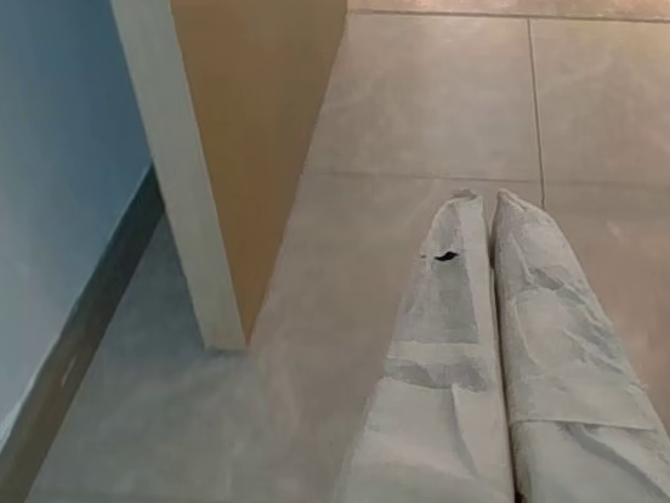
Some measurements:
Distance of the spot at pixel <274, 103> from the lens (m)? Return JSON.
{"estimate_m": 1.117}
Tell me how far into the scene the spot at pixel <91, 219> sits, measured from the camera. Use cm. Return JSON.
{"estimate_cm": 106.1}
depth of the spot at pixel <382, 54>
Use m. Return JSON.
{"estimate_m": 1.626}
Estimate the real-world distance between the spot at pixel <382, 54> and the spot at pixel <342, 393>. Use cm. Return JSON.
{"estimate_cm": 87.6}
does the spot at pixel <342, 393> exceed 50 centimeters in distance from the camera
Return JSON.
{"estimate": true}
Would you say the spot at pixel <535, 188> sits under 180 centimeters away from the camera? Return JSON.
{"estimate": true}
